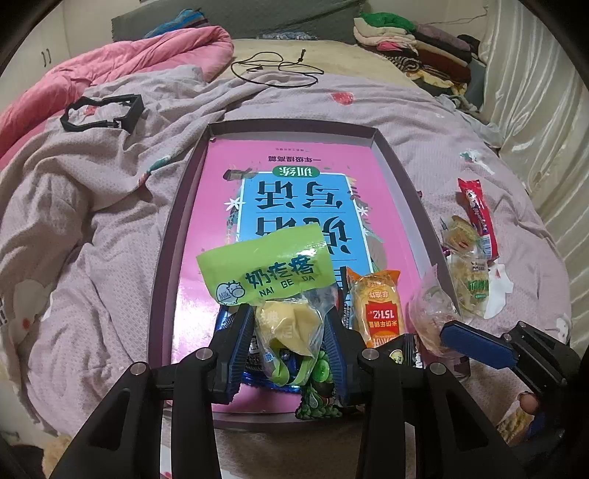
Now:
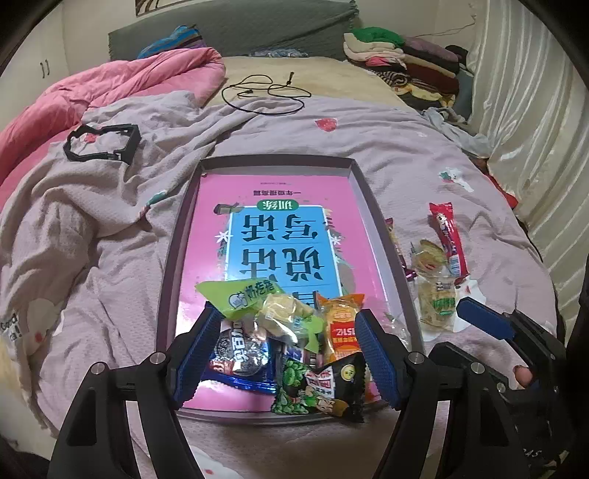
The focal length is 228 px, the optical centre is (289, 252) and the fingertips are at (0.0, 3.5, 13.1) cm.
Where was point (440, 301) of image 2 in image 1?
[475, 282]
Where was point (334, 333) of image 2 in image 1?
[370, 316]
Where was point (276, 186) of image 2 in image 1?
[293, 152]
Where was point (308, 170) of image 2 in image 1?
[327, 137]
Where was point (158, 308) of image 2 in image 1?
[154, 287]
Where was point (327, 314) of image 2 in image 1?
[361, 292]
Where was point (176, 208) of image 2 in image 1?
[180, 174]
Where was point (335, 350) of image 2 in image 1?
[372, 336]
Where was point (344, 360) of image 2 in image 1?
[384, 347]
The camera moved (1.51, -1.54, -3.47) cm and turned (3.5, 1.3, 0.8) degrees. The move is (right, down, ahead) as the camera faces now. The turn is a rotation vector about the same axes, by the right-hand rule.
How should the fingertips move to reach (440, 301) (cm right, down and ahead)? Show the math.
Match in image 1: (475, 282)
Lens distortion: too large to triangulate
Depth by eye ~ 19.9 cm
Right of the camera ~ 15.9 cm
Down from the camera ~ 5.1 cm
Offset = (right, down, depth) - fingertips = (15.9, 5.1, 19.9) - (0.0, 3.5, 13.1) = (15.9, 1.6, 6.8) cm
Between the fingers? no
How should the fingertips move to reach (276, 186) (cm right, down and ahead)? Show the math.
Match in image 1: (293, 152)
Lens distortion: too large to triangulate
Depth by eye ~ 29.6 cm
Right of the camera ~ -1.7 cm
Down from the camera ~ -8.9 cm
Offset = (right, down, depth) - fingertips = (-1.7, -8.9, 29.6) - (0.0, 3.5, 13.1) = (-1.7, -12.4, 16.5) cm
Between the fingers? no
